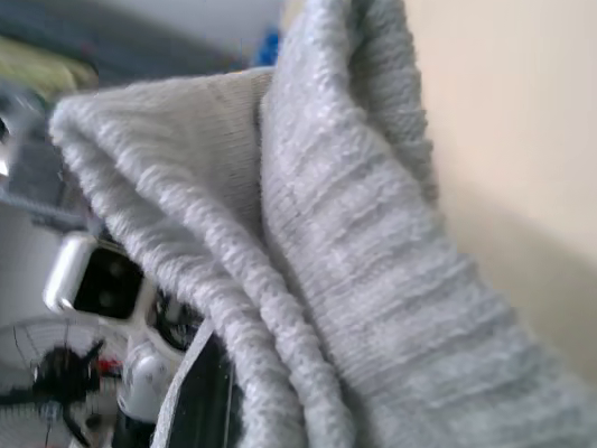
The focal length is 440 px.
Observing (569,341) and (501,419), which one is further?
(569,341)

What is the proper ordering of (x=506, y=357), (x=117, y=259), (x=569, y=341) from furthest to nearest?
(x=117, y=259) > (x=569, y=341) > (x=506, y=357)

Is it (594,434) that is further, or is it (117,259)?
(117,259)

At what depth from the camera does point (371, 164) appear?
0.199 feet

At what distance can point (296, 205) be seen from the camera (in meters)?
0.066

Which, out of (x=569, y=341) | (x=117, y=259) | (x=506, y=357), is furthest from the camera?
(x=117, y=259)

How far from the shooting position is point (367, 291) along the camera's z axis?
62 millimetres

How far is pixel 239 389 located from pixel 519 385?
0.037m

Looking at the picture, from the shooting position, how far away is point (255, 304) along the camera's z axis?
0.207ft

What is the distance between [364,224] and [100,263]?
0.210 metres

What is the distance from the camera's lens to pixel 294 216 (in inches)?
2.62

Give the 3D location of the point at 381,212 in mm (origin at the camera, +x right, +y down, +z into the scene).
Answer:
(12, -2, 62)

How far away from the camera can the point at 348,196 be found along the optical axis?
0.207 feet

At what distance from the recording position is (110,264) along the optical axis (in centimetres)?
23.9

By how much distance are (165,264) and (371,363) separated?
3.3 cm

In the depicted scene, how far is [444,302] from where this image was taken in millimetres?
57

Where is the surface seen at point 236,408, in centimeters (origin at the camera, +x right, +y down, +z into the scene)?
(-0.9, 2.7, 6.4)

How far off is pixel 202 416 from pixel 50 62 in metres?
1.101

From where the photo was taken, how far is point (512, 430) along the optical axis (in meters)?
0.057

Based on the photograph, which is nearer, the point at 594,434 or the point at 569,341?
the point at 594,434

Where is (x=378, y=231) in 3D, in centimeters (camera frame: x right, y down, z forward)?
(1.1, 0.1, 6.2)

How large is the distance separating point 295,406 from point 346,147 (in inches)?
1.41
